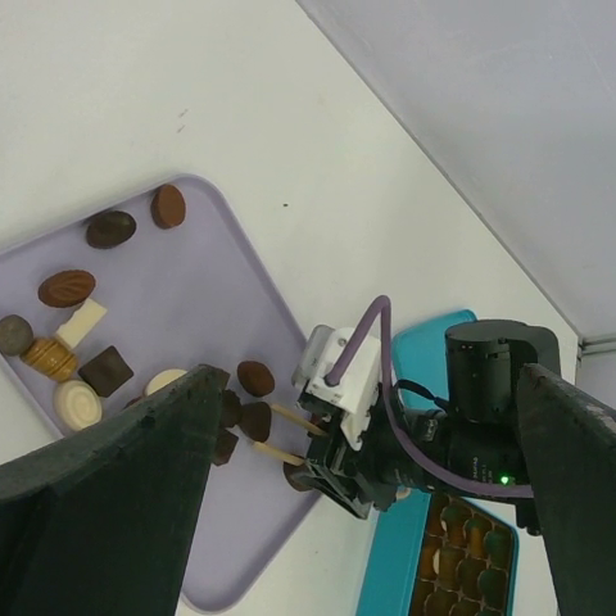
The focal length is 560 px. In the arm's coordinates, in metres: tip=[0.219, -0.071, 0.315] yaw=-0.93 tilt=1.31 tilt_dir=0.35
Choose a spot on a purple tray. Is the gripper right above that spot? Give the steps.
Purple tray: at (186, 291)
Spot straight below the gripper: (19, 440)
Gap right in the image ≈ 0.102 m
Gap up in the image ≈ 0.123 m
Image right, in the arm's axes = (cos(yaw), sin(yaw)) = (cos(-0.93), sin(-0.93)) = (0.598, -0.802)
Image up, in the arm's axes = (-sin(yaw), cos(yaw)) = (0.802, 0.598)
Move = gap right · image right + gap up · image up = 0.102 · (0.598, -0.802) + 0.123 · (0.802, 0.598) = (0.160, -0.008) m
Goal = tip + move = (0.219, -0.071) + (0.160, -0.008) = (0.379, -0.079) m
Length of the move = √(0.160² + (-0.008)²) = 0.160 m
Lined up (within 0.02 m)? 0.160 ≥ 0.02, so no
